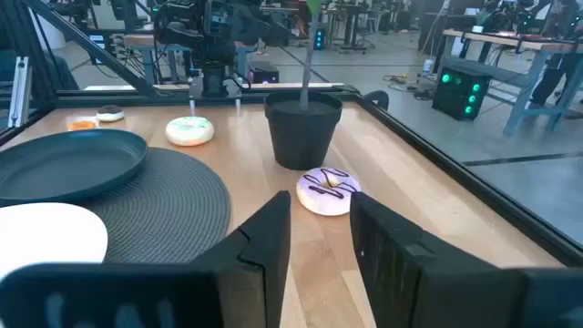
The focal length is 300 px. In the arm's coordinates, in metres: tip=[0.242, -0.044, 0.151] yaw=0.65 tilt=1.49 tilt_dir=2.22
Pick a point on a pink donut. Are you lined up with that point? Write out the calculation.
Pink donut: pixel (326, 186)
Where the gripper would land if lowered straight down: below the picture
Gap right in the picture ≈ 0.040 m
Gap up in the picture ≈ 0.237 m
Picture right, in the arm's axes = (cos(yaw), sin(yaw)) = (cos(0.65), sin(0.65)) = (0.796, 0.605)
Picture up, in the arm's axes = (-sin(yaw), cos(yaw)) = (-0.605, 0.796)
Move = gap right · picture right + gap up · picture up = 0.040 · (0.796, 0.605) + 0.237 · (-0.605, 0.796) = (-0.112, 0.213) m
Target = tip + move = (0.242, -0.044) + (-0.112, 0.213) = (0.130, 0.169) m
Length of the move = √((-0.112)² + 0.213²) = 0.241 m
Lined up (within 0.02 m)? 0.241 ≥ 0.02, so no
